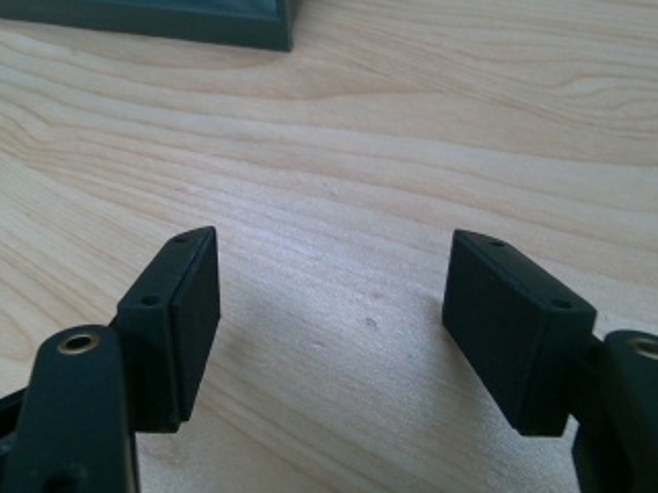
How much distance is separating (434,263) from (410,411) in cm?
3.9

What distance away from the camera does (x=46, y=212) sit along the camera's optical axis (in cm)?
13.4

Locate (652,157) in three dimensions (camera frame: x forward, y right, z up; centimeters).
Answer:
(13.7, 9.4, 2.6)

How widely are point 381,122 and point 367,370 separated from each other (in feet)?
0.268

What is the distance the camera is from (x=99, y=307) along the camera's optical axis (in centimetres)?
11.7

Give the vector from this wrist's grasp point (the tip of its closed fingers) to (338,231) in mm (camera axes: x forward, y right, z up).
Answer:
(14, 2, 11)

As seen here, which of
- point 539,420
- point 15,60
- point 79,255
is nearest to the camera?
point 539,420

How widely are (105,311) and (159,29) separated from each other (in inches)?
4.75

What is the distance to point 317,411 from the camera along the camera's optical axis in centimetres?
10.2

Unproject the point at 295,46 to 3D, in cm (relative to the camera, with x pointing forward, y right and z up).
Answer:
(17.1, -1.3, 7.7)

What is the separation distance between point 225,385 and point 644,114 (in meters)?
0.149

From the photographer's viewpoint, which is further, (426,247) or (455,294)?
(426,247)

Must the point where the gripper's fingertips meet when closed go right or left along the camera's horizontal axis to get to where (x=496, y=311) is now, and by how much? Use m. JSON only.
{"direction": "right", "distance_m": 0.029}

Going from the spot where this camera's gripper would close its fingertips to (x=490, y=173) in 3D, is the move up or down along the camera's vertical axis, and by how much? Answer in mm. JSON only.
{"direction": "up", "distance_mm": 28}

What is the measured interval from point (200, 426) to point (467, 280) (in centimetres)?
6.8

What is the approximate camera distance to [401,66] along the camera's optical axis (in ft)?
0.531

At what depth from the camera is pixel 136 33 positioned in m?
0.180

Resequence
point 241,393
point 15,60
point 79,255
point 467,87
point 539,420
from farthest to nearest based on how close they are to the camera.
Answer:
point 15,60 → point 467,87 → point 79,255 → point 241,393 → point 539,420

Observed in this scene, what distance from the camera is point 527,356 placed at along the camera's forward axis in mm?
73

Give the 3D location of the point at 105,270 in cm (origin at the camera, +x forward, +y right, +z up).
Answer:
(12.3, -6.4, -0.7)

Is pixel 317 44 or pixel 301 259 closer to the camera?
pixel 301 259

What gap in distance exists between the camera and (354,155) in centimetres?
14.1

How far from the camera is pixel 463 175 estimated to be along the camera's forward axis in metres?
0.136

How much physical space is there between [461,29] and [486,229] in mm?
89

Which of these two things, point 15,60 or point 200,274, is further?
point 15,60

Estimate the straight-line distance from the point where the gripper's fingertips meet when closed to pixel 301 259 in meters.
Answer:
0.013

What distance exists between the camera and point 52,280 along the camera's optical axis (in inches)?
4.79
